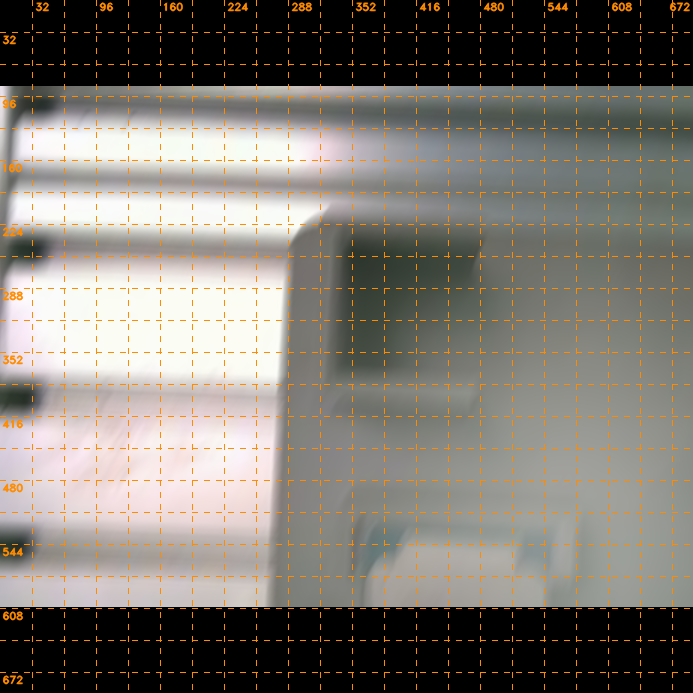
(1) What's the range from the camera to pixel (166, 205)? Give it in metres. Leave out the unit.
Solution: 0.202
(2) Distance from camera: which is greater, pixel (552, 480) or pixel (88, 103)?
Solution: pixel (88, 103)
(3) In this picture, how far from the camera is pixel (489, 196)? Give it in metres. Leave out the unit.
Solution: 0.193
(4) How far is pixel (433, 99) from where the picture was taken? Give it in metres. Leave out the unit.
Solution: 0.196
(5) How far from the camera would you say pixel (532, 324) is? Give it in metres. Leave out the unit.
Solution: 0.182
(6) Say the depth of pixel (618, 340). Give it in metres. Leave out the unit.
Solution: 0.179
